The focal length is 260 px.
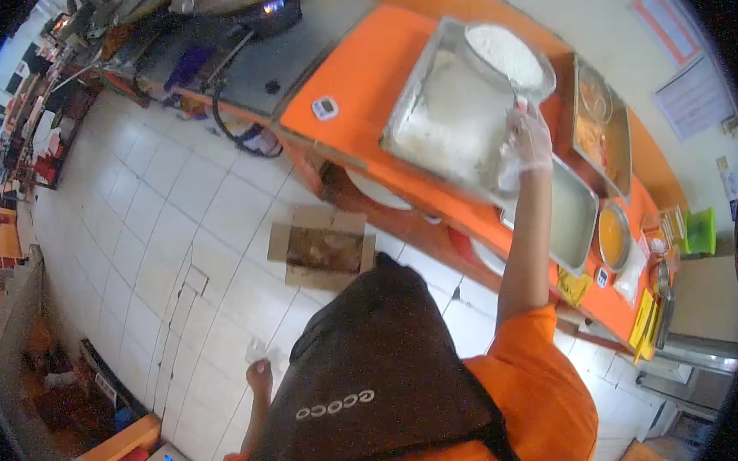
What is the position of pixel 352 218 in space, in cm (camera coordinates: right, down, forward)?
(-8.0, -5.8, 130.7)

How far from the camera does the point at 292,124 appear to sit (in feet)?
2.176

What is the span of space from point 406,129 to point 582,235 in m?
0.616

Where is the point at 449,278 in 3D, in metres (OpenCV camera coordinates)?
(0.490, 0.290, 1.520)

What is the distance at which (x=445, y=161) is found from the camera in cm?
66.2

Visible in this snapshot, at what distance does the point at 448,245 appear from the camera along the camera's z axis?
144.2cm

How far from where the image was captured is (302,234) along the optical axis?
1.228m

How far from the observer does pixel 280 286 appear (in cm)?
144.8

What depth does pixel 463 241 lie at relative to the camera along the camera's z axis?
56.04 inches

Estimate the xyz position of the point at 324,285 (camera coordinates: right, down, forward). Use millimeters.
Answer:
(-210, 261, 1216)

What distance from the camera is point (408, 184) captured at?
64.6cm

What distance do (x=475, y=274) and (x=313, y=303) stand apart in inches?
38.80

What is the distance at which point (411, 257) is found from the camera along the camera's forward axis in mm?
1521

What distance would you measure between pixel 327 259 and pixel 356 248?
0.148 meters

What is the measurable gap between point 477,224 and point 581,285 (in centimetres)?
48.6

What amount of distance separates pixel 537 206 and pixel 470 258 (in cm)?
118.0

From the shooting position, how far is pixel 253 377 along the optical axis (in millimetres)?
565
